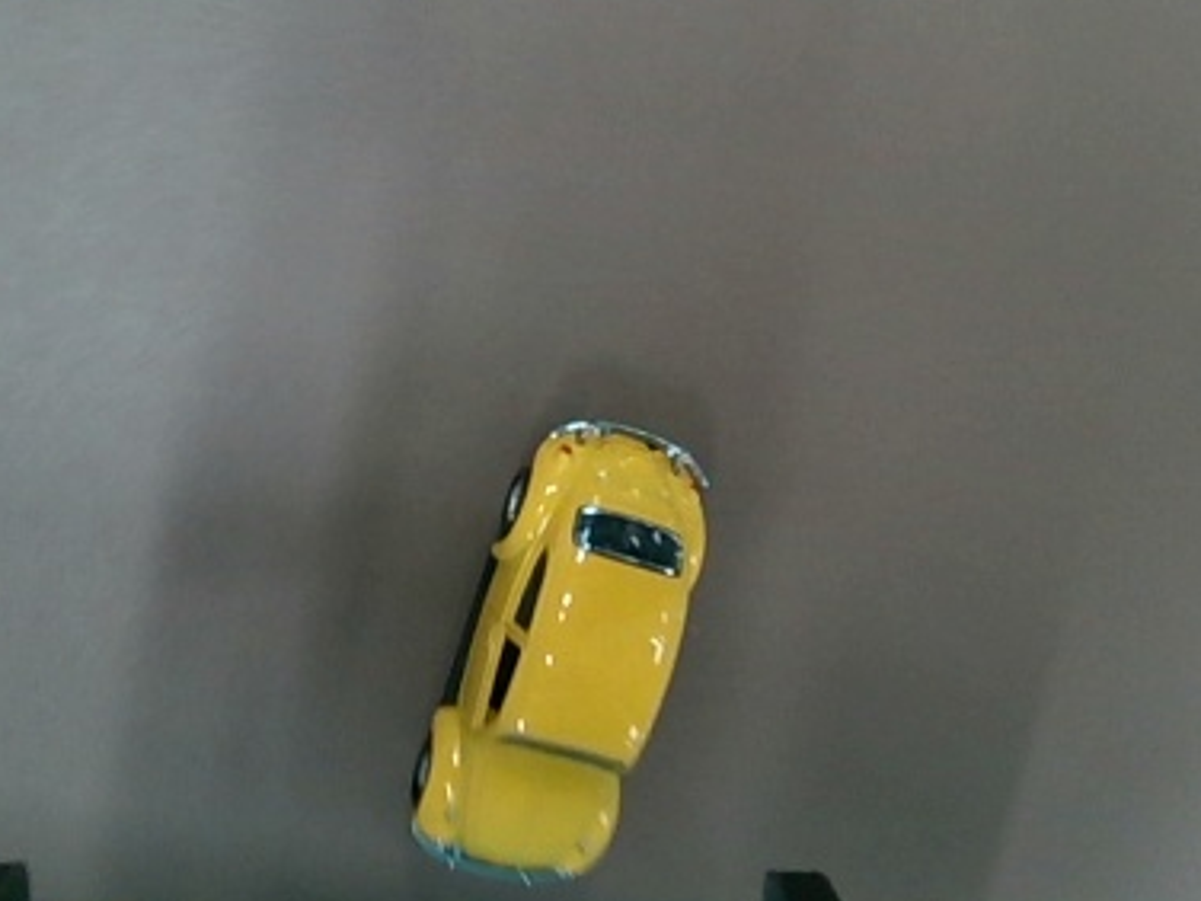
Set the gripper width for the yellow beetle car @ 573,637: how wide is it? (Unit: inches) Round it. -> Approx. 2 inches
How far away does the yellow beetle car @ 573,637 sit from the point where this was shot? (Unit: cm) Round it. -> Approx. 26 centimetres
